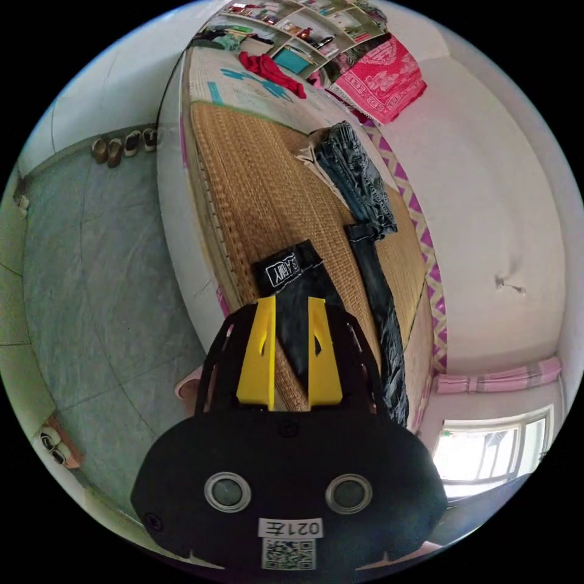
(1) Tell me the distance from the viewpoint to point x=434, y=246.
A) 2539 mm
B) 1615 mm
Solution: B)
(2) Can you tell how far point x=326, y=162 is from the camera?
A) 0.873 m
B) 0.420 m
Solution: B)
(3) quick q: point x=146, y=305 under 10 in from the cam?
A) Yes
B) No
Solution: B)
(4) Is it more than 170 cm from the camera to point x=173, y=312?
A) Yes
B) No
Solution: B)
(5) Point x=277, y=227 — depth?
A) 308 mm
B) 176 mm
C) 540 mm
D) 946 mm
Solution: A)
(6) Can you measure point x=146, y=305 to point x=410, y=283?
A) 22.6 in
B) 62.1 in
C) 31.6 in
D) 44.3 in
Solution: B)
